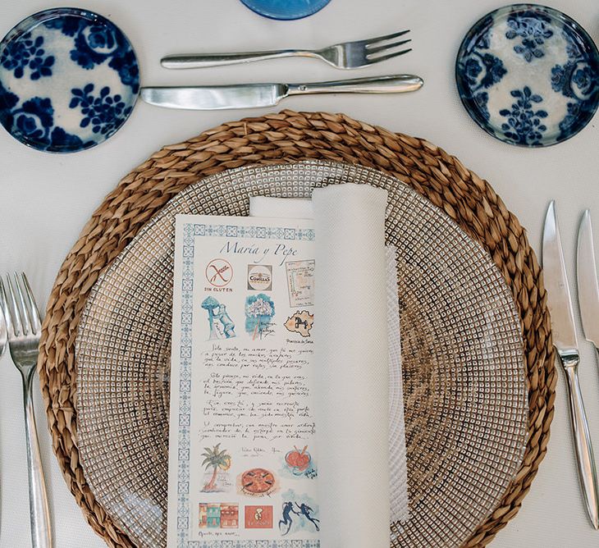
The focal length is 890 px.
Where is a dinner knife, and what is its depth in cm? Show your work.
Position in the image: (272, 92)
Endpoints: (144, 99), (422, 82)
Span in the image = √((422 − 144)² + (99 − 82)²) = 279 px
True span ≈ 20.7 cm
Depth = focal length × true span / span in the image = 890 × 20.7 / 279 = 66.0 cm
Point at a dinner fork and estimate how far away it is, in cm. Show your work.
Position in the image: (327, 54)
Endpoints: (160, 61), (411, 49)
Span in the image = √((411 − 160)² + (61 − 49)²) = 251 px
True span ≈ 18.9 cm
Depth = focal length × true span / span in the image = 890 × 18.9 / 251 = 67.0 cm
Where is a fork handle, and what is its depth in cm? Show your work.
Position in the image: (229, 57)
Endpoints: (160, 62), (316, 52)
Span in the image = √((316 − 160)² + (62 − 52)²) = 156 px
True span ≈ 11.6 cm
Depth = focal length × true span / span in the image = 890 × 11.6 / 156 = 66.2 cm
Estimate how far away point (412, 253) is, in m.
0.642
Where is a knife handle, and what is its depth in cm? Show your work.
Position in the image: (582, 441)
Endpoints: (571, 358), (596, 528)
Span in the image = √((596 − 571)² + (528 − 358)²) = 172 px
True span ≈ 12.5 cm
Depth = focal length × true span / span in the image = 890 × 12.5 / 172 = 64.7 cm
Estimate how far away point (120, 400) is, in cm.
62.3
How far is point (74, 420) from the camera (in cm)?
62.0
